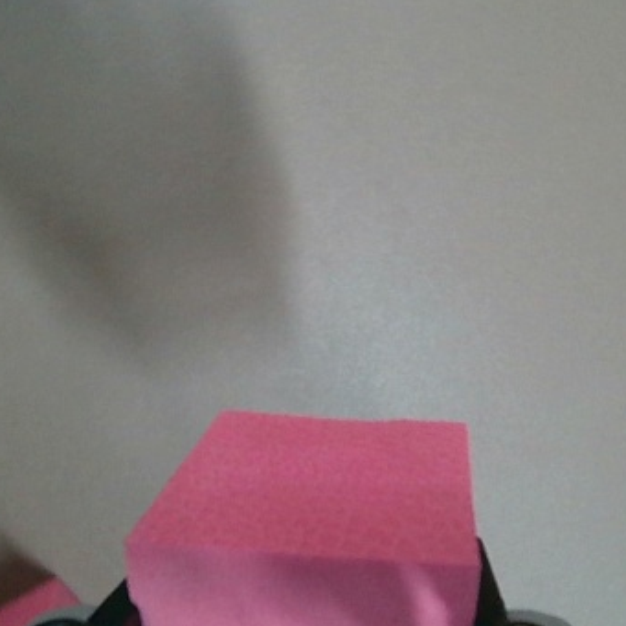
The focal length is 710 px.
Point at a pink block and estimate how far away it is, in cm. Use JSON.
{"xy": [303, 562], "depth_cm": 11.9}
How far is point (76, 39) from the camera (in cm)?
22.5
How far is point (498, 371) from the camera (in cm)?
30.2
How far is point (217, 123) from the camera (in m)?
0.244
